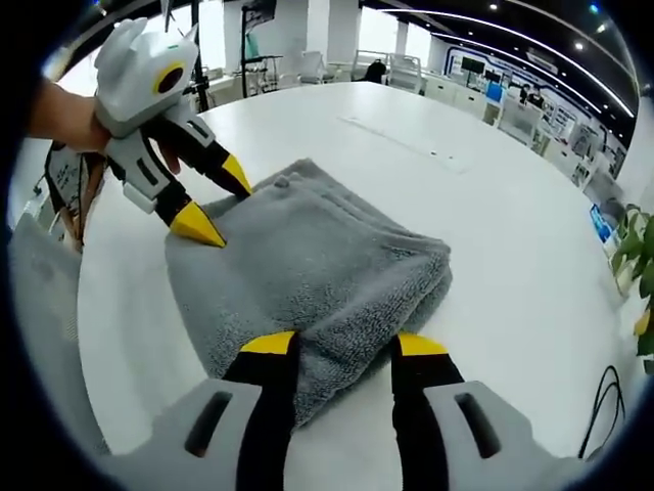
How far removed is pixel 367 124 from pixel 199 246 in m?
0.392

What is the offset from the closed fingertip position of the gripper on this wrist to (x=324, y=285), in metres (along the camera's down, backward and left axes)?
(-0.027, -0.003, 0.020)

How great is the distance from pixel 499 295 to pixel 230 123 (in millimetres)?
593

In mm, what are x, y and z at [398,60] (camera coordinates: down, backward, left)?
(-2258, -1979, -757)

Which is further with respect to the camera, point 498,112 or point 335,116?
point 498,112

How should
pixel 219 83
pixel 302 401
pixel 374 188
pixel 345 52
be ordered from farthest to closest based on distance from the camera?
pixel 345 52, pixel 219 83, pixel 374 188, pixel 302 401

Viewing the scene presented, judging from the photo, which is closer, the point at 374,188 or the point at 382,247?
the point at 382,247

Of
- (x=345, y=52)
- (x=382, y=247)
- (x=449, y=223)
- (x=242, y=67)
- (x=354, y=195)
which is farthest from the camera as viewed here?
(x=345, y=52)

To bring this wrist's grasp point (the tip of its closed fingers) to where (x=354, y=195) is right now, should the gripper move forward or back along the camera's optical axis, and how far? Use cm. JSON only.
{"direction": "forward", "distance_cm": 6.1}

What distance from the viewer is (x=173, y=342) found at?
0.119 metres

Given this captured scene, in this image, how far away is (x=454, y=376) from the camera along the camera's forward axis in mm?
61

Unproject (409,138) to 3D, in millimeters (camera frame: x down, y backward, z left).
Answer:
(-192, -369, -136)

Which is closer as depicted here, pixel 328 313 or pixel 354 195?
pixel 328 313

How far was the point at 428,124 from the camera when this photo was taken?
17.97 inches

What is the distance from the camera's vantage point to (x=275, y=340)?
9.7 cm

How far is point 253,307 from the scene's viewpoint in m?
0.126

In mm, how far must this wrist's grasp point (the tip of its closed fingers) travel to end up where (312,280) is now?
41

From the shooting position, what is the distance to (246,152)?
1.006 ft

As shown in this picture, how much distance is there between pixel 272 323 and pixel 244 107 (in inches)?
25.33

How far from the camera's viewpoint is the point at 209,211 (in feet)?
0.637

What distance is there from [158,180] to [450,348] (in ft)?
0.828

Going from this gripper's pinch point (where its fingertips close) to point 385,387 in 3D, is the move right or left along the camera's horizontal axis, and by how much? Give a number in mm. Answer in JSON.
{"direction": "right", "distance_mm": 19}

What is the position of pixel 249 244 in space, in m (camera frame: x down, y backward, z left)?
(0.005, -0.157, 0.068)

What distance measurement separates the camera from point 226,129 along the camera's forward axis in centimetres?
39.4

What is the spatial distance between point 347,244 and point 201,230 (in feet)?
0.374

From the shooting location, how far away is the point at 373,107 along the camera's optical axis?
0.508 meters

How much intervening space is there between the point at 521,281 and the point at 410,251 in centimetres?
15.8
